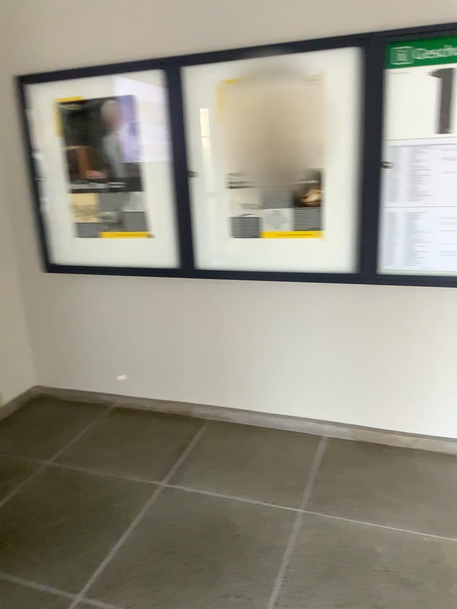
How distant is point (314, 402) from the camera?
2.85m

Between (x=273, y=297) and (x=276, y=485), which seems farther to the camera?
(x=273, y=297)

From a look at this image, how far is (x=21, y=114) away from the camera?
2.98m

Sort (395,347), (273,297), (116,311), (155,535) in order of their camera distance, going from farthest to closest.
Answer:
(116,311) > (273,297) > (395,347) > (155,535)

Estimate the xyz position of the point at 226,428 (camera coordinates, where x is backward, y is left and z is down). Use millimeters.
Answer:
(-2932, 8, 753)

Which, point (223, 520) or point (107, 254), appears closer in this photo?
point (223, 520)

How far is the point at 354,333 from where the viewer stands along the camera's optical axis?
2.66m

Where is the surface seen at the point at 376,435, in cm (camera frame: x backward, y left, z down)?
(-272, -80, 74)

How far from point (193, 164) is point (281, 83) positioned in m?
0.60

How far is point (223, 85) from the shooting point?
8.25 feet

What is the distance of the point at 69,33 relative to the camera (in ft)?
8.91

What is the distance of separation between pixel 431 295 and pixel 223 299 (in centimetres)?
109

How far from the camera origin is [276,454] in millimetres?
2660

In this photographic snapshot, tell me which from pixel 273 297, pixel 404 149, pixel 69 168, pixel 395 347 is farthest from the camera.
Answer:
pixel 69 168

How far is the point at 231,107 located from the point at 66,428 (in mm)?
2036

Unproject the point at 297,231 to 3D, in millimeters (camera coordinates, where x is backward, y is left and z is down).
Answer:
(-2607, -360, -344)

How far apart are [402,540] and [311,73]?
2074 millimetres

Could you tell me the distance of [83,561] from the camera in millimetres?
2006

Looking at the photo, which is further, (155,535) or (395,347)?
(395,347)

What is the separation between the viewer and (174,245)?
2.86 meters

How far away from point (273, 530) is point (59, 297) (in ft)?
6.58

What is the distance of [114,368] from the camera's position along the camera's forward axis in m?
3.27

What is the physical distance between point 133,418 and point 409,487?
1.60 m
